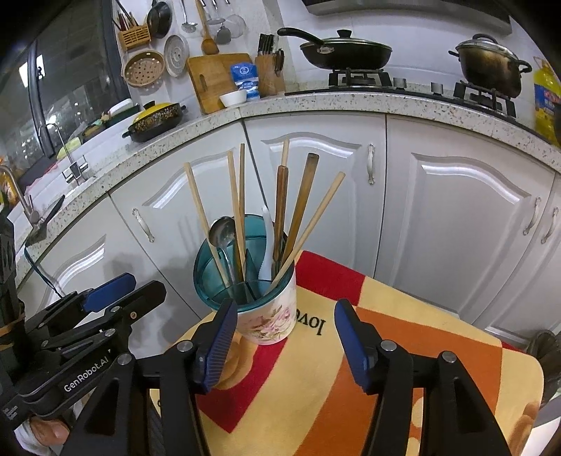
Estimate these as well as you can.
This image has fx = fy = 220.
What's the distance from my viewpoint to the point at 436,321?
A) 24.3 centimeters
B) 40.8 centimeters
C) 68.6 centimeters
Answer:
A) 24.3 centimeters
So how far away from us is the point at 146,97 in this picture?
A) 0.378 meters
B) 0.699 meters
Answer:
B) 0.699 meters
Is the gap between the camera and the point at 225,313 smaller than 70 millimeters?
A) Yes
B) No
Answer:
B) No
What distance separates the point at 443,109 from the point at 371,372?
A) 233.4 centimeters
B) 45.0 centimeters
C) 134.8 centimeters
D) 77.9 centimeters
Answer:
B) 45.0 centimeters
